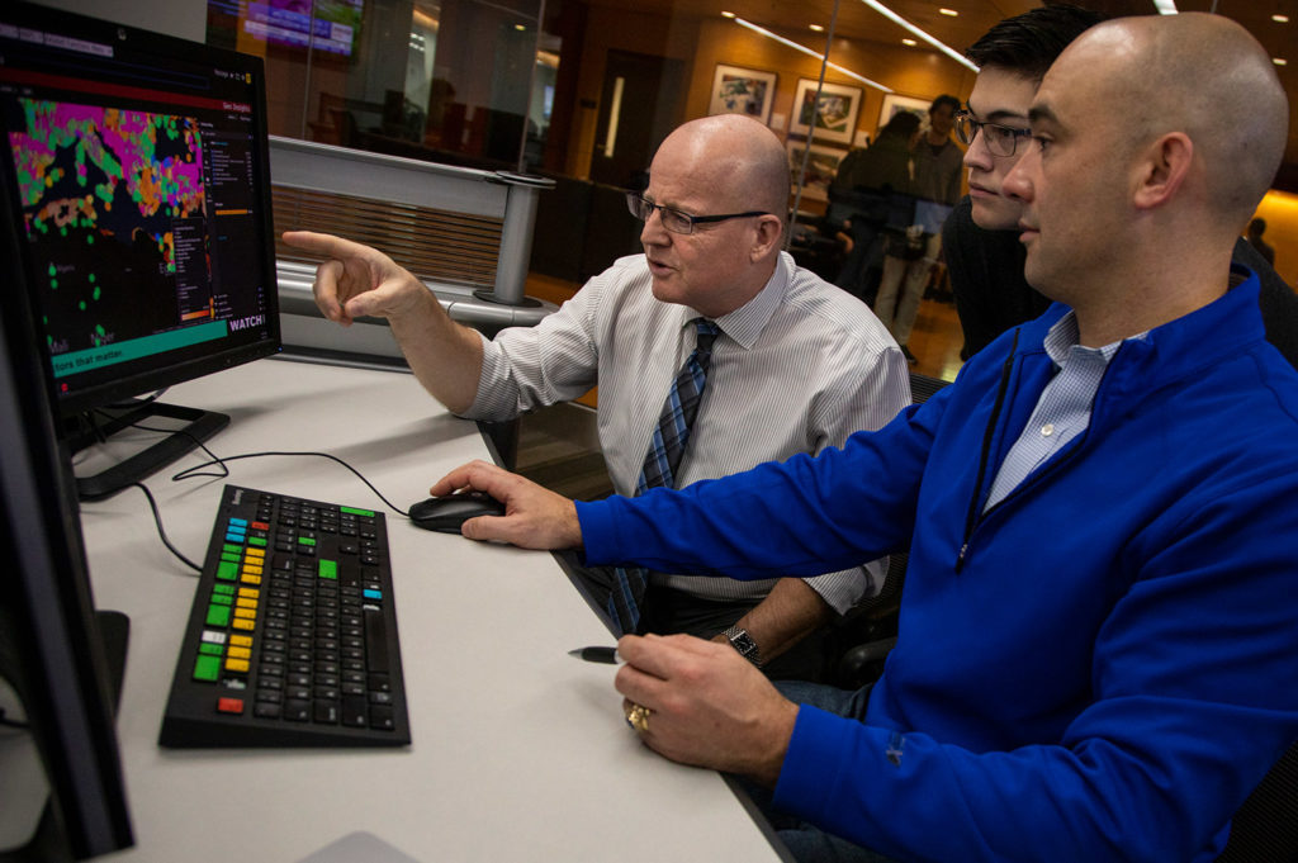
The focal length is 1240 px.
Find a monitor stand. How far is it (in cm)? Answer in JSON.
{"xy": [150, 454], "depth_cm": 137.9}
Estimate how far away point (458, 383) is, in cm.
168.9
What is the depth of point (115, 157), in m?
1.288
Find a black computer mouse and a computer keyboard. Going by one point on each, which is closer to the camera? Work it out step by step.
Black computer mouse: pixel (453, 510), depth ≈ 137.3 cm
Computer keyboard: pixel (290, 631), depth ≈ 106.0 cm
Compare the depths: 106.0 < 137.3
Answer: computer keyboard
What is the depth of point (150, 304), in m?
1.359
